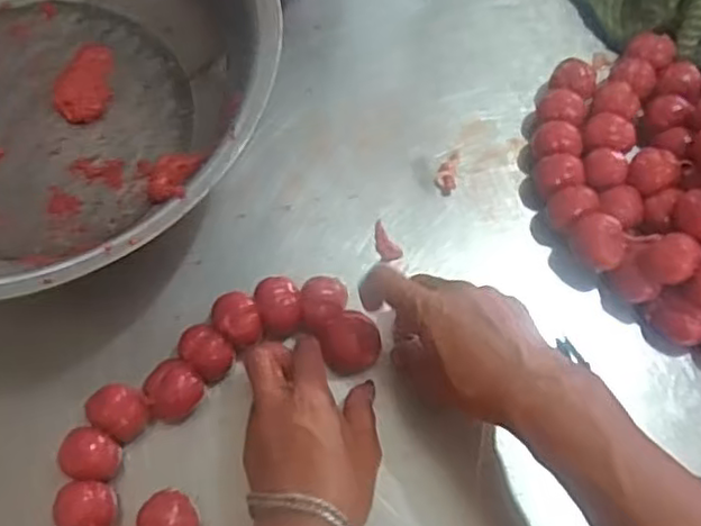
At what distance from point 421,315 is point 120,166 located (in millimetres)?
277

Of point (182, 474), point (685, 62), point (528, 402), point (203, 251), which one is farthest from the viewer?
point (685, 62)

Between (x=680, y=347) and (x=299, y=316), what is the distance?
0.906ft

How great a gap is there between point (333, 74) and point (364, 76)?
2.6cm

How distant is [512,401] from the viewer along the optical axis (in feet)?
1.306

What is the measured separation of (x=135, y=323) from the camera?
1.705 ft

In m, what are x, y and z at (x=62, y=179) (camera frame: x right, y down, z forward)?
(-0.227, -0.065, 0.550)

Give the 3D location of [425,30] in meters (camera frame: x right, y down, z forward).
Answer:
(0.061, -0.198, 0.629)

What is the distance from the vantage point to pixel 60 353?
51.6cm

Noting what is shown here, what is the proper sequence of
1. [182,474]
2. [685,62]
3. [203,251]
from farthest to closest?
[685,62], [203,251], [182,474]

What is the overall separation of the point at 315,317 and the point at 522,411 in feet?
0.524

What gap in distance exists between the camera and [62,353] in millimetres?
516

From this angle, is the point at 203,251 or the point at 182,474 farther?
the point at 203,251

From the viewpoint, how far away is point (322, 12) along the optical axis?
63.4 centimetres

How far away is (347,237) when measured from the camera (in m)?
0.552

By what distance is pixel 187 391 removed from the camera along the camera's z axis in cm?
47.1

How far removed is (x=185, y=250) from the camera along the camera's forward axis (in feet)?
1.761

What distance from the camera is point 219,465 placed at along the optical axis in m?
0.477

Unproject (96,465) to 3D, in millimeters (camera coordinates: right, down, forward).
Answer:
(-165, 130, 447)

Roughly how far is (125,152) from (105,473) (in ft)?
0.829

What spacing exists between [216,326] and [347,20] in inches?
12.02

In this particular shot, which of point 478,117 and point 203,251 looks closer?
point 203,251
